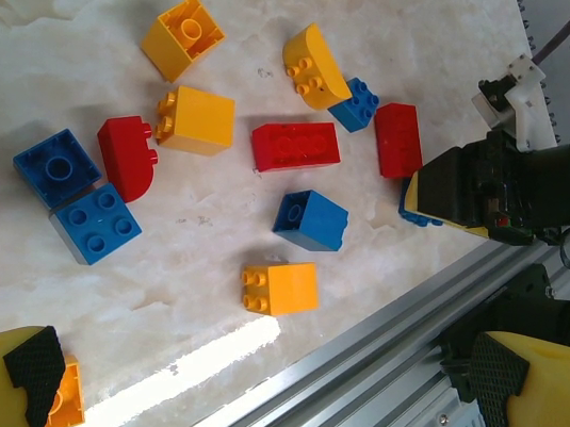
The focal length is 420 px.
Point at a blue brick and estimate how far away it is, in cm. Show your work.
Location: (58, 167)
Edges: (32, 186), (82, 149)
Size in the image = √((82 - 32)² + (186 - 149)²) = 62 px
Physical size ≈ 3.2 cm
Depth = focal length × physical size / size in the image = 420 × 3.2 / 62 = 21.7 cm
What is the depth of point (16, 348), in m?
0.078
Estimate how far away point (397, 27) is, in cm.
41.6
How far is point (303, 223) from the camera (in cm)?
28.6
